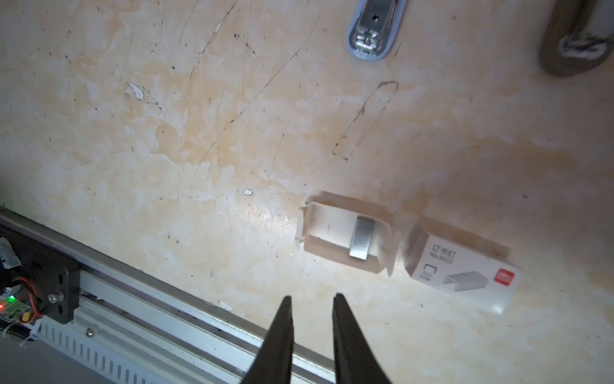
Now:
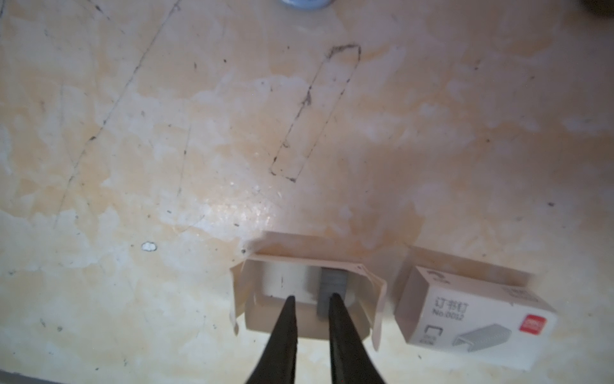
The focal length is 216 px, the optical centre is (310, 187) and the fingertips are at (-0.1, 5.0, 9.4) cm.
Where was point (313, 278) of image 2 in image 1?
[350, 227]
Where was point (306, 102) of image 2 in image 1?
[361, 112]
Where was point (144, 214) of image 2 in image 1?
[250, 170]
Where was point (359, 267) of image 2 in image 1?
[383, 221]
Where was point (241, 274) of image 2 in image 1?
[307, 212]
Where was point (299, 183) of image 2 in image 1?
[349, 161]
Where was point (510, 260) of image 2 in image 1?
[494, 235]
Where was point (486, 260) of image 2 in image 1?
[476, 232]
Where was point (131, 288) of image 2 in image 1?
[229, 219]
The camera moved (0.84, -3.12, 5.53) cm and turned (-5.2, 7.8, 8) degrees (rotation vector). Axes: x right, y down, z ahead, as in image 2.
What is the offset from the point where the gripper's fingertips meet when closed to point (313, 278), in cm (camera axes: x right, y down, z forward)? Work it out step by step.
Same point in image 1: (350, 227)
Lens distortion: small
With the camera's turn undone = (350, 227) rotated by (5.2, -7.8, -8) degrees = (324, 203)
Parallax in y = 203 - 278 = -75 px
Pixels from centre = 203 - 187 = 16 px
Depth = (focal length * move down - pixels from centre * move ahead) / parallax = (216 * (-3.12) - 16 * 5.53) / (-75) = (-673.92 - 88.48) / (-75) = -762.4 / (-75) = 10.2 cm
Right of the camera: about 0.1 cm
Down from the camera: about 4.0 cm
From the fingertips = (right, down, depth) - fingertips = (0.1, 4.0, 10.2) - (-0.1, 5.0, 9.4) = (0.2, -1.0, 0.8) cm
Between the fingers? maybe
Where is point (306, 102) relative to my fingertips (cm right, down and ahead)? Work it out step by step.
Same point in image 1: (361, 112)
Lens distortion: small, but non-square pixels can throw off triangulation
Estimated depth: about 8.7 cm
Right of the camera: about -0.2 cm
Down from the camera: about -3.2 cm
From the fingertips = (right, down, depth) - fingertips = (-0.2, -3.2, 8.7) - (-0.1, 5.0, 9.4) = (-0.1, -8.2, -0.7) cm
Between the fingers? no
